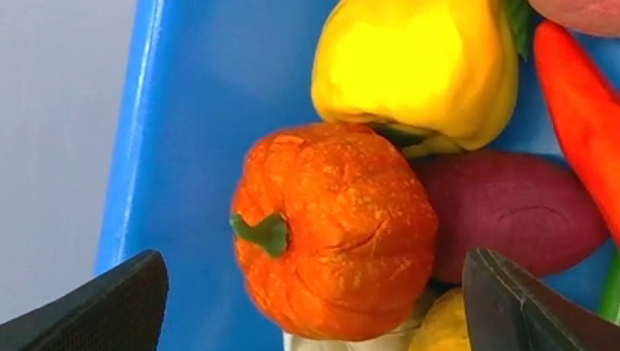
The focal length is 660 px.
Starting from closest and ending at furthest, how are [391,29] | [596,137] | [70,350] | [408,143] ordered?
[70,350], [596,137], [391,29], [408,143]

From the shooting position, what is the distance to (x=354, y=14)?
0.784ft

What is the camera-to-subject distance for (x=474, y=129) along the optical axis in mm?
235

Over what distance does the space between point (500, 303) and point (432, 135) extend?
0.13 metres

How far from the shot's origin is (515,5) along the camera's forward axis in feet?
0.78

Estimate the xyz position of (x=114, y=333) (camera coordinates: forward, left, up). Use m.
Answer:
(0.117, 0.034, -0.028)

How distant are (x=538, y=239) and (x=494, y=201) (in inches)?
0.77

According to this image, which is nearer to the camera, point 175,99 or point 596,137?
point 596,137

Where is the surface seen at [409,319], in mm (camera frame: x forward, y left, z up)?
(248, -38, -55)

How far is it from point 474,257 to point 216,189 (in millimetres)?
131

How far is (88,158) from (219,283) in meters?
0.10

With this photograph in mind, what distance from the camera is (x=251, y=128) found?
0.832 feet

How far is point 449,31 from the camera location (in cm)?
22.1

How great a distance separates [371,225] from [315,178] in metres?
0.02

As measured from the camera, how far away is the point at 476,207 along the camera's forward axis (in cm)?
22.8

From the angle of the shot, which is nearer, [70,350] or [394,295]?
[70,350]

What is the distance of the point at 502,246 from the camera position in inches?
8.80

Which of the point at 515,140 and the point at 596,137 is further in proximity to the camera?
the point at 515,140

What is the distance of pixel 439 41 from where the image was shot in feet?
0.72

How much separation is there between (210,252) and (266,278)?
0.04m

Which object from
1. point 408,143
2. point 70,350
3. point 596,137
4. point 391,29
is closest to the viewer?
point 70,350

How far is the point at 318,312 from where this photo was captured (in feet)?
0.69

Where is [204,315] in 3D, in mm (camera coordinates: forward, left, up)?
(262, 41, -55)
